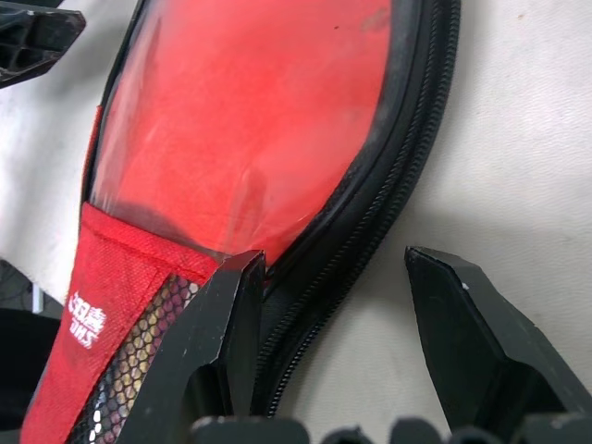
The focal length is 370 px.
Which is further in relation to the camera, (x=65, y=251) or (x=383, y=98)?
(x=65, y=251)

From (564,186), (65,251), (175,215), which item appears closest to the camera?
(564,186)

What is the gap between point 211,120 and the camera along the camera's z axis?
138 millimetres

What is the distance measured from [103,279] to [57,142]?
180 mm

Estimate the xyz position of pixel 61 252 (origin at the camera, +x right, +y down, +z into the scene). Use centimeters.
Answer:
(-15.0, 2.0, 23.3)

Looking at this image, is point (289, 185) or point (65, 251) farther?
point (65, 251)

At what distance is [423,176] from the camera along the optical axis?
0.353 feet

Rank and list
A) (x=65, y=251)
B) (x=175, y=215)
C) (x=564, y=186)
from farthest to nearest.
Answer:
(x=65, y=251), (x=175, y=215), (x=564, y=186)

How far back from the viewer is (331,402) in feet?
0.358

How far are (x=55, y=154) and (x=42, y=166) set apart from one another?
0.019 metres

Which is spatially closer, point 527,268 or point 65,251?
point 527,268

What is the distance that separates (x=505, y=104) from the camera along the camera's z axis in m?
0.103

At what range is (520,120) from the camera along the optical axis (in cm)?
10.1

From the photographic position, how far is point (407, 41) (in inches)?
4.14

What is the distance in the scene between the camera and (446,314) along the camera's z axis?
0.077 m

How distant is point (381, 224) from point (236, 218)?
47 mm

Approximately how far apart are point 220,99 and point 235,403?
109 millimetres

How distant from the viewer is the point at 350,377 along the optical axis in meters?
0.108

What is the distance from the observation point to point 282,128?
0.116 metres

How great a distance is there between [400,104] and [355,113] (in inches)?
0.52

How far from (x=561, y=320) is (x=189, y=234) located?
113 mm

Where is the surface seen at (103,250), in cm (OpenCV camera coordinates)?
(-7.7, 1.2, 14.6)

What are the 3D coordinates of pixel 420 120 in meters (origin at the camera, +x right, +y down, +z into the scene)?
(0.035, -0.028, 0.100)
